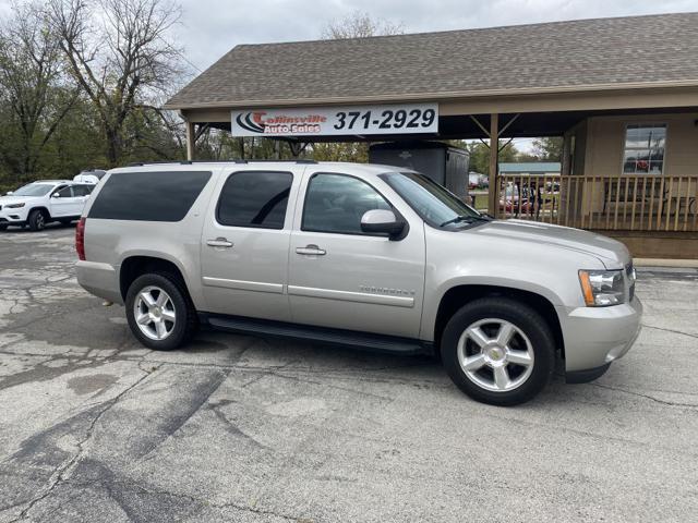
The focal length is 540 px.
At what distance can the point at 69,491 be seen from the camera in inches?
113

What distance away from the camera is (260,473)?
3055 millimetres

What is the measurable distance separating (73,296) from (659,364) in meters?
7.32

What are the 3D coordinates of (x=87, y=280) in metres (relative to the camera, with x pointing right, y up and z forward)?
(-2.67, -0.19, 5.49)

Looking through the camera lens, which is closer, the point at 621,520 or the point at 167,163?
the point at 621,520

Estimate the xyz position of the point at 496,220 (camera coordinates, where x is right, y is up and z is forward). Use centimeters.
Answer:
(137, 38, 500)

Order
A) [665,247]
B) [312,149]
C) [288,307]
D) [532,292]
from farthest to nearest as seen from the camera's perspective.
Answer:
1. [312,149]
2. [665,247]
3. [288,307]
4. [532,292]

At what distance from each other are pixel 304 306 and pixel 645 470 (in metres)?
2.61

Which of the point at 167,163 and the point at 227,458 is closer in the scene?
the point at 227,458

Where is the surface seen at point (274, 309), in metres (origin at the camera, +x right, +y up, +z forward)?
(-0.64, -0.42, 4.61)

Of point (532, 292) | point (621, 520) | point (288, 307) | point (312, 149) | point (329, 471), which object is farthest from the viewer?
point (312, 149)

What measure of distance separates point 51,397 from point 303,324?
2012mm

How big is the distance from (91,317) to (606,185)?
455 inches

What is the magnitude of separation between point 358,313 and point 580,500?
203cm

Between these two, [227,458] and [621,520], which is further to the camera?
[227,458]

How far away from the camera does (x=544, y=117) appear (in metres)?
13.3

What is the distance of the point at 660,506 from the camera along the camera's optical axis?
2.71m

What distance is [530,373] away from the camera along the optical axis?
3779mm

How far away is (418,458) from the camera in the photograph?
3.22 metres

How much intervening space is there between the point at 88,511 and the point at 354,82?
11086 millimetres

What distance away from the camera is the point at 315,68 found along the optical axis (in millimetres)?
13773

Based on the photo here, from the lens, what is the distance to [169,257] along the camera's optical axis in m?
4.93

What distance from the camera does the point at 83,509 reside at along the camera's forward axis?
2.72 meters
